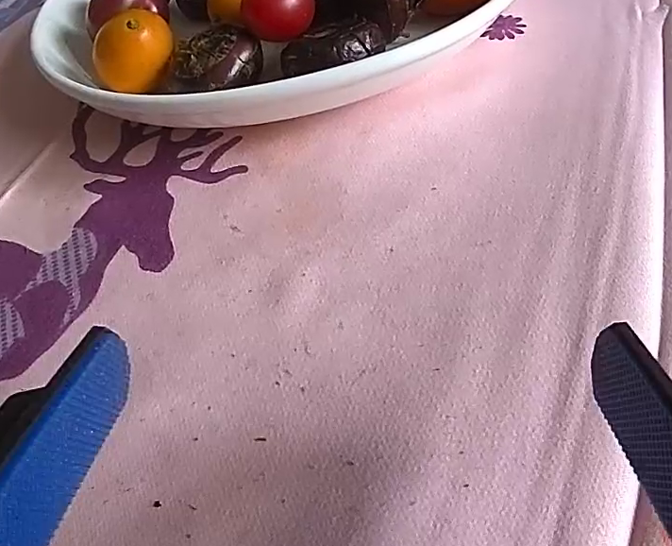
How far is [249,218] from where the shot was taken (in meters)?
0.203

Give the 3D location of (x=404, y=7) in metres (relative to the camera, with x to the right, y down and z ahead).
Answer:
(0.028, -0.107, 0.217)

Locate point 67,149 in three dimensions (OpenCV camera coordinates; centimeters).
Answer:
(-12.4, -5.2, 24.2)

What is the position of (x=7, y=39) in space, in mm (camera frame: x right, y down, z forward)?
(-227, -147, 326)

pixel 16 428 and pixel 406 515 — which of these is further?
pixel 406 515

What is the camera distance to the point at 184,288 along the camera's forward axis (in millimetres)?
189

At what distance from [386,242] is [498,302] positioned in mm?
43

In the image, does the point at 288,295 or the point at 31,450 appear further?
the point at 288,295

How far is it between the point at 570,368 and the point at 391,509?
61 millimetres

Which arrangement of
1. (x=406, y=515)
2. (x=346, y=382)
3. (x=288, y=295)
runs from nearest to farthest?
1. (x=406, y=515)
2. (x=346, y=382)
3. (x=288, y=295)

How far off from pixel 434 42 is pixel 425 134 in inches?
1.49

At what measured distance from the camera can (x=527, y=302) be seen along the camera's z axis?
0.165 m

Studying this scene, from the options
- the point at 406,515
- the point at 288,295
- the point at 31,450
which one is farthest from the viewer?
the point at 288,295

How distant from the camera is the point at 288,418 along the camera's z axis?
0.157m

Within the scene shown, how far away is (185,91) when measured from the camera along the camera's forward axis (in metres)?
0.214

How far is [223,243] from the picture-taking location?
197 mm

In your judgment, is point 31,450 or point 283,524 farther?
point 283,524

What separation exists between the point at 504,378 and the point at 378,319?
4.1 cm

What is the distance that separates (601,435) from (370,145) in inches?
5.22

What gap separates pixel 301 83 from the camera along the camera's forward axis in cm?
18.2

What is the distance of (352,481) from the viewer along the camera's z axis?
14.3cm

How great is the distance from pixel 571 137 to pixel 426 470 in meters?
0.134

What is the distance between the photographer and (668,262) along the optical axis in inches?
6.36
